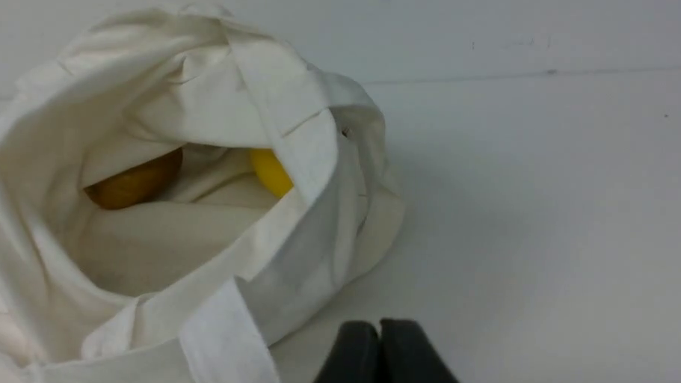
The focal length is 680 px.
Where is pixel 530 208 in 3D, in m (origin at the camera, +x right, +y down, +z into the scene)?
(0.121, 0.011, 0.429)

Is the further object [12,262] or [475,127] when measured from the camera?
[475,127]

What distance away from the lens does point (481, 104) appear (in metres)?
0.548

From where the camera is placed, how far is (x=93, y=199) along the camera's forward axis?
0.395 m

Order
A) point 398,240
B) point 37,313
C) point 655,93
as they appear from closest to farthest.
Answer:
point 37,313
point 398,240
point 655,93

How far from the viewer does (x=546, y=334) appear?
13.38 inches

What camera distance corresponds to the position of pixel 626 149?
488mm

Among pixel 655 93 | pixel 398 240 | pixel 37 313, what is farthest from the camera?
pixel 655 93

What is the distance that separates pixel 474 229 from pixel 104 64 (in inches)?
8.96

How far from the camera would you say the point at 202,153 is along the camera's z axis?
0.428 meters

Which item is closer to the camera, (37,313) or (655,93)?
(37,313)

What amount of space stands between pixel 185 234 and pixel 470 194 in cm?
18.4

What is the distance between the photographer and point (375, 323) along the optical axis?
0.347 metres

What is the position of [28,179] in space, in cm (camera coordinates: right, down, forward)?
(-14.8, -0.5, 32.7)

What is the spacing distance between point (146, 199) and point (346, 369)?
1.107 ft

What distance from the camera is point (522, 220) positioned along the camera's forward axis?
418 millimetres

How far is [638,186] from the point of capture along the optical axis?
44.8 cm

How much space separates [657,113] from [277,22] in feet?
1.037

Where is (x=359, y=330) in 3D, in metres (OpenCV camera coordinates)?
(0.003, 0.023, 0.110)

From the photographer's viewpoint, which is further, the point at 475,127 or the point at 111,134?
the point at 475,127

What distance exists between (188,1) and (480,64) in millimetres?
252

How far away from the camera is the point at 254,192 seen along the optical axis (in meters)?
0.411

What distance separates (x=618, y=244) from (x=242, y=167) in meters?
0.230
